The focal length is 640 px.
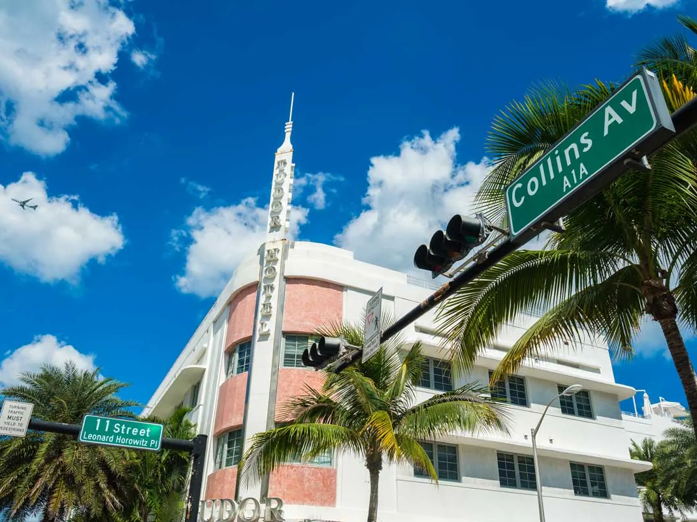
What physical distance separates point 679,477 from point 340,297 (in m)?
27.2

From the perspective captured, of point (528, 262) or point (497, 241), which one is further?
point (528, 262)

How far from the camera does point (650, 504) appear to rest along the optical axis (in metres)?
45.3

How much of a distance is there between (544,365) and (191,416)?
16939 millimetres

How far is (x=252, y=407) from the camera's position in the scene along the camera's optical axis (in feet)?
79.5

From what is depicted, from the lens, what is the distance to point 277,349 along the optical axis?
2513 centimetres

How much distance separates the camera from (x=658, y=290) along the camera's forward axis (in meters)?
10.1

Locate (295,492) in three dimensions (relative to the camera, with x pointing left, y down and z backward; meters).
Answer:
(1.85, 8.10, -22.39)

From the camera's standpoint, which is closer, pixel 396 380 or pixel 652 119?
pixel 652 119

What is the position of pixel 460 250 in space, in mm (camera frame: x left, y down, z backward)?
(-1054, -95, -6036)

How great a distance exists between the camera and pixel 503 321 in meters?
11.4

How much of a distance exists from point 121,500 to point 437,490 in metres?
12.6

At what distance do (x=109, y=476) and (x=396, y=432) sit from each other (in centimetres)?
1404

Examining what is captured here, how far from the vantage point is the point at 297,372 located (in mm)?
24920

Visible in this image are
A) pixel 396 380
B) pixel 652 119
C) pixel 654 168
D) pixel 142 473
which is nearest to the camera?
pixel 652 119

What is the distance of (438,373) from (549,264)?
56.4 ft

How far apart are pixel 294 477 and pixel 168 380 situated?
23622mm

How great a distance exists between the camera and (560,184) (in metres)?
4.80

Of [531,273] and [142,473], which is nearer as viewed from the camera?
[531,273]

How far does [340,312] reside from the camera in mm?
26643

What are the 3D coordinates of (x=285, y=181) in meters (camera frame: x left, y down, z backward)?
(2.89, -3.65, -29.49)

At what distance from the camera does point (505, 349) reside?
97.1 ft

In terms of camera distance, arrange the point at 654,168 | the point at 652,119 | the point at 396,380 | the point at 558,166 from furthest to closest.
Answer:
the point at 396,380
the point at 654,168
the point at 558,166
the point at 652,119
